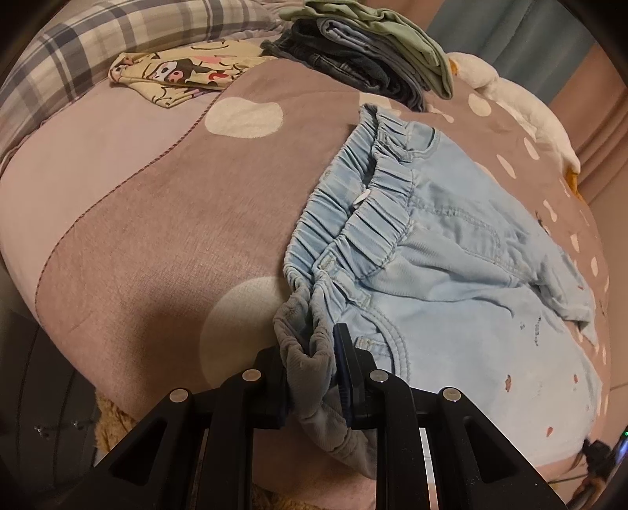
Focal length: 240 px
In this picture, how far from the camera is the point at (x=449, y=291)? -> 138 mm
Need the farther of the point at (x=244, y=217) and the point at (x=240, y=323) from the camera. -> the point at (x=244, y=217)
how far behind the point at (x=227, y=329), depth-wise, is the point at (x=145, y=147)? -> 32 mm
what is distance of the point at (x=321, y=274) to the camera -> 119 mm
Please report the distance between the lens and the point at (x=120, y=359). -> 80 mm
How far is the point at (x=145, y=147) located from the point at (x=244, y=217)? -> 111 mm
I want to know how far the point at (x=449, y=291) is from the point at (x=120, y=359). -> 189 mm
